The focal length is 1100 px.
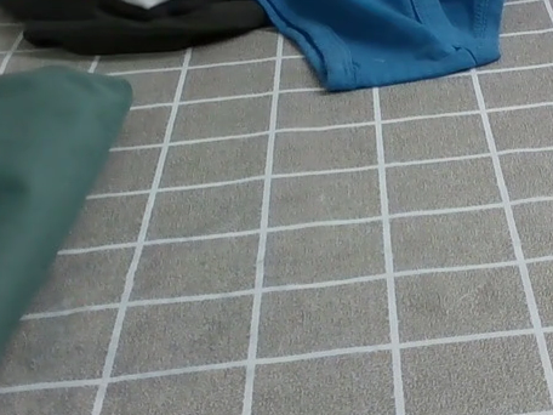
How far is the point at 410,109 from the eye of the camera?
518mm

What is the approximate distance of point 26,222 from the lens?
423 millimetres

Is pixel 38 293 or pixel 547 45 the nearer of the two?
pixel 38 293

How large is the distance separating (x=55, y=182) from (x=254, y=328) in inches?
4.13

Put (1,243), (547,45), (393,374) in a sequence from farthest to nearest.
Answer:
(547,45), (1,243), (393,374)

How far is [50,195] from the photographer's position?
438 millimetres

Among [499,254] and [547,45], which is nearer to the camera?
[499,254]

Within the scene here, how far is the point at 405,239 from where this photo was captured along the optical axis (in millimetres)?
430

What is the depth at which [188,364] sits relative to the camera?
38.7cm

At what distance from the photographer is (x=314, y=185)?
1.549 feet

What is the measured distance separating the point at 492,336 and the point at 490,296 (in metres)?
0.022

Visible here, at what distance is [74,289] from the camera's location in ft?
1.420

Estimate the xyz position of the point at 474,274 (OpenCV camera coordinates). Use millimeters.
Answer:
(73, 25, 404)

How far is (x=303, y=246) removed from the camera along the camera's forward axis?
435 millimetres

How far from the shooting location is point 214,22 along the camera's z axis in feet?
1.937

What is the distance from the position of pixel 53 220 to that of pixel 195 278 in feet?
0.190

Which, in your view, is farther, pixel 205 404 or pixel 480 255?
pixel 480 255

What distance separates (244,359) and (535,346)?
0.101m

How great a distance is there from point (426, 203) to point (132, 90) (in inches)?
7.36

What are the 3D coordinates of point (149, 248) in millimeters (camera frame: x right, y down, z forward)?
(-50, 16, 450)

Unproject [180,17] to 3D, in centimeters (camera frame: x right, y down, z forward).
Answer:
(-4.9, -9.9, 58.9)

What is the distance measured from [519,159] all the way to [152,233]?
15.8 centimetres

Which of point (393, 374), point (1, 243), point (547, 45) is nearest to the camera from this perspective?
point (393, 374)
